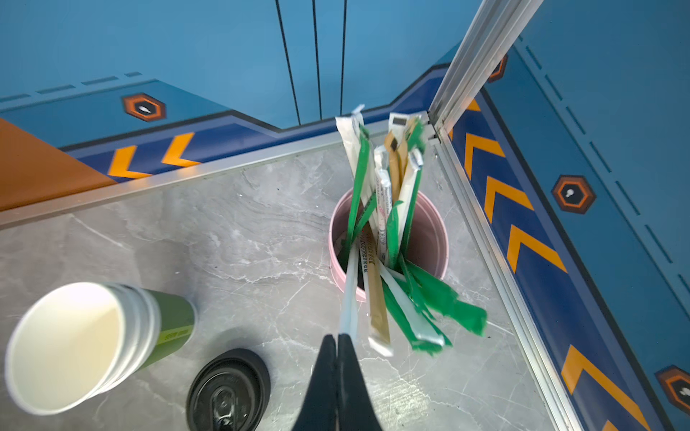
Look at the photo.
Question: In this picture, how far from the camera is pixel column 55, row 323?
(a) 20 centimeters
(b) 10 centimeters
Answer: (a) 20 centimeters

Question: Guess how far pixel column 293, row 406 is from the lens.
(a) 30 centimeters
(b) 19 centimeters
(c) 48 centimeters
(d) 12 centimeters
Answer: (a) 30 centimeters

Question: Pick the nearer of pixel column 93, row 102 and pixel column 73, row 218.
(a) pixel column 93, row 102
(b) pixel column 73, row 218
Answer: (a) pixel column 93, row 102

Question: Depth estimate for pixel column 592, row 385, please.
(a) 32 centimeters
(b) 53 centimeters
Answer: (a) 32 centimeters

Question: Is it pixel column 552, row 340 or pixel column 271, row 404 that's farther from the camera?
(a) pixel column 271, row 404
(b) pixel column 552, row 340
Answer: (b) pixel column 552, row 340

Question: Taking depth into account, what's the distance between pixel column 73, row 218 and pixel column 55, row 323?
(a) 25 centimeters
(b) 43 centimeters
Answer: (a) 25 centimeters

